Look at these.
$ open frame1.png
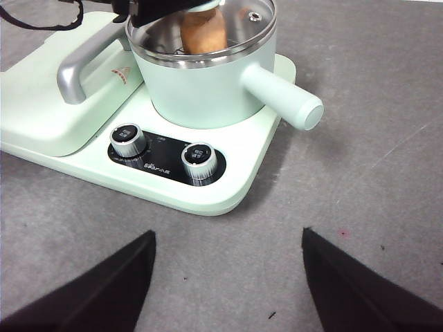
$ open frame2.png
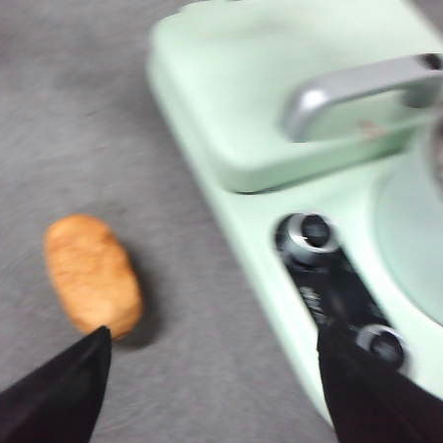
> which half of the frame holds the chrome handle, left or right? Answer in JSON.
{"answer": "right"}
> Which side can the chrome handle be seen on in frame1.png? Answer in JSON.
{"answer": "left"}
